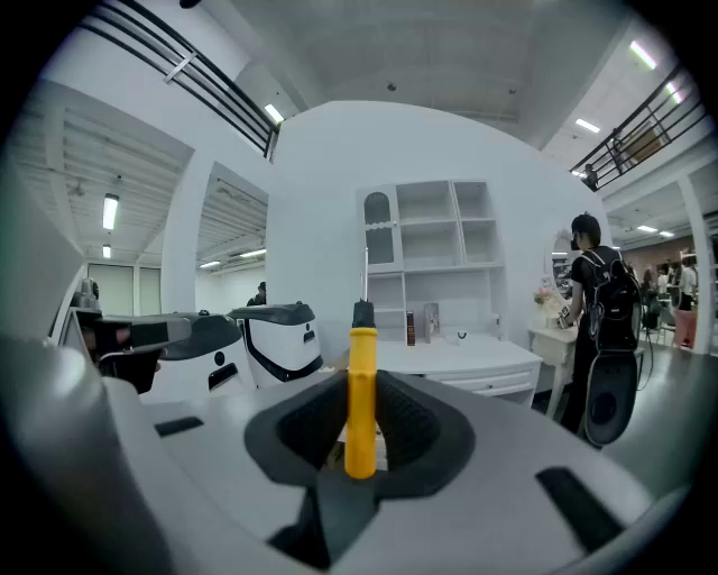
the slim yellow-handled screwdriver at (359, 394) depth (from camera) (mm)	98
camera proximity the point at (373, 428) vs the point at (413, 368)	point at (373, 428)
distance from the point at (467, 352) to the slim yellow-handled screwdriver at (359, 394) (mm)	1030
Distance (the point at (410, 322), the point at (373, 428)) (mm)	1061
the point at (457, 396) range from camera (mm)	65
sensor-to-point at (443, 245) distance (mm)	1256
